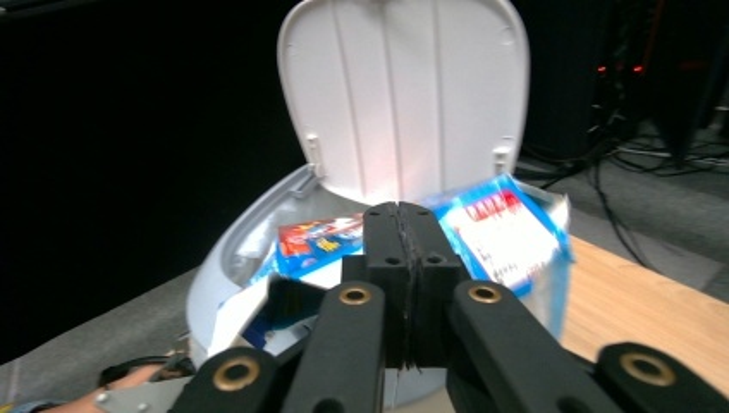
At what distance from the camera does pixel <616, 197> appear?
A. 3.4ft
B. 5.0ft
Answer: B
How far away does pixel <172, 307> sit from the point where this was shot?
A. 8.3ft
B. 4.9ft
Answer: B
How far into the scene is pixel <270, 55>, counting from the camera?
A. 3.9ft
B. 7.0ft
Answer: A
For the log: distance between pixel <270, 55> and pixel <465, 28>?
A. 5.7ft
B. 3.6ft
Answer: B
